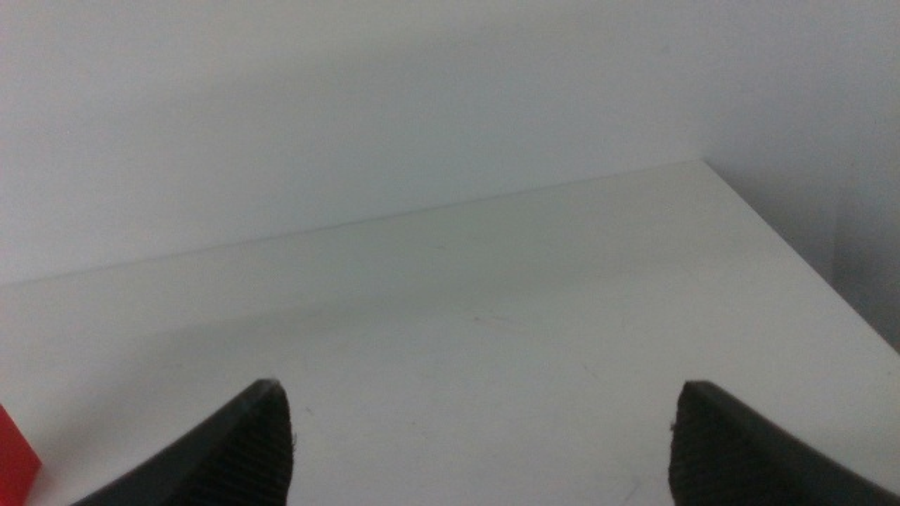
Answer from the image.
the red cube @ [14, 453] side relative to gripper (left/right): left
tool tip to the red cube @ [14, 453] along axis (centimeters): 21.8
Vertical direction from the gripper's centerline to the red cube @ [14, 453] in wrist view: down
